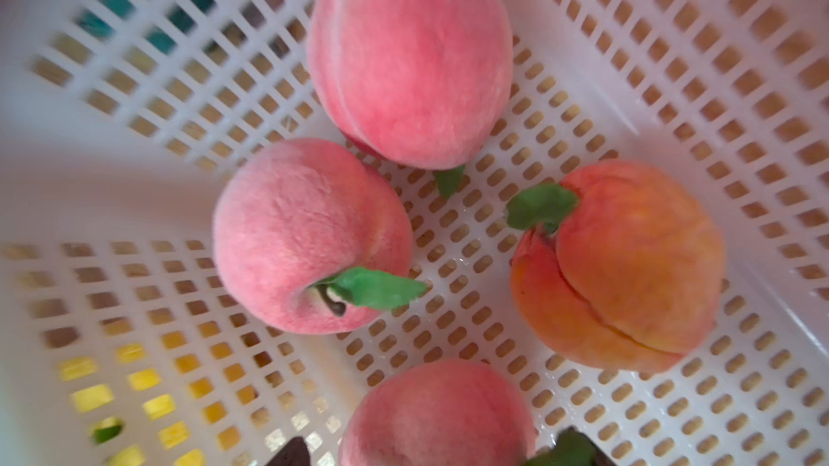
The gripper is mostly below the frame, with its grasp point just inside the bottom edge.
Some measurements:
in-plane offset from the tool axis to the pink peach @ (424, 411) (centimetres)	left 0, up 1
